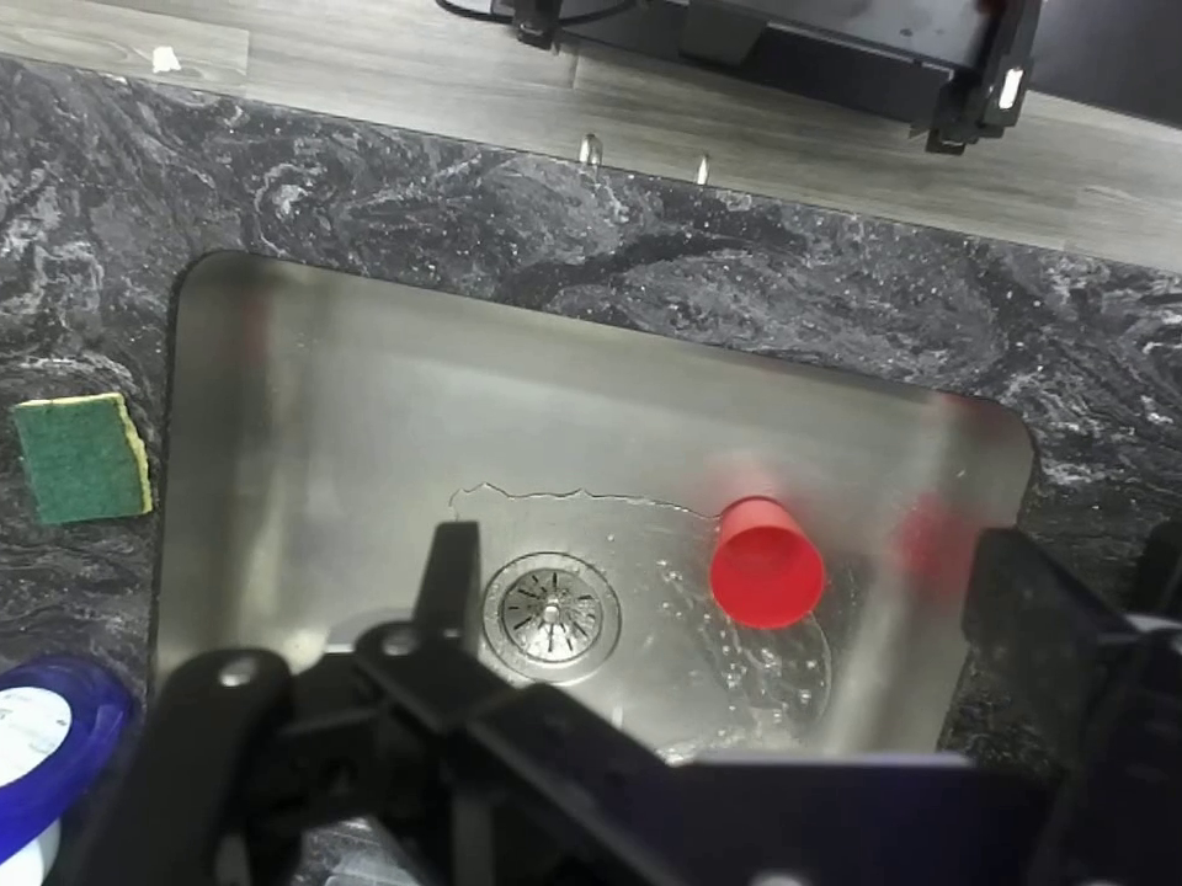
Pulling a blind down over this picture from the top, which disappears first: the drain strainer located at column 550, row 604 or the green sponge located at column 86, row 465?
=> the green sponge
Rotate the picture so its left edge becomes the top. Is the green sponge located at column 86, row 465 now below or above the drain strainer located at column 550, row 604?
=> above
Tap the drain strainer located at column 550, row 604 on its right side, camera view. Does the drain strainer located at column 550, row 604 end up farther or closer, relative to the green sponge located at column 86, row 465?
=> closer
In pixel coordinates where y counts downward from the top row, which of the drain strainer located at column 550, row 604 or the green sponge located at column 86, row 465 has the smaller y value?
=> the green sponge
